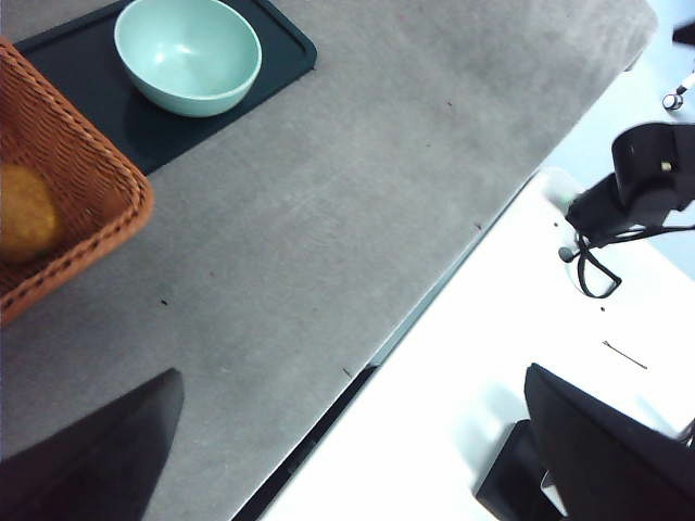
Q: What's the along-axis gap between the gripper tips and the basket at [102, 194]? (in cm) No need to be exact. Write numbers in words.
A: Twenty-six centimetres.
Q: Is the basket located at the right of the gripper, in this picture?
A: No.
